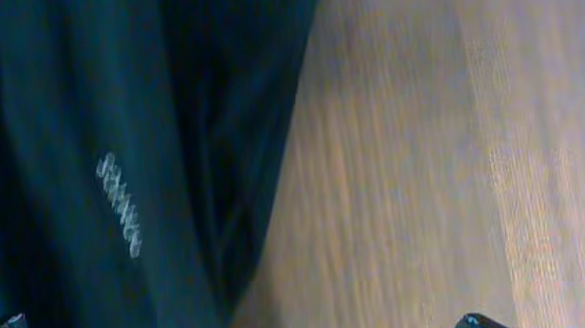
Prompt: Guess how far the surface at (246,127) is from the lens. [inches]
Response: 8.3 inches

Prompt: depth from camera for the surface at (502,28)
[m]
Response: 0.268 metres

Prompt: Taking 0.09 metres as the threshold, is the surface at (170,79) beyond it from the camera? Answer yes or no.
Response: yes

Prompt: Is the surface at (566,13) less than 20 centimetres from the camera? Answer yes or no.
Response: no

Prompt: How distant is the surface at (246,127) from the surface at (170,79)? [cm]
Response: 4.1 centimetres

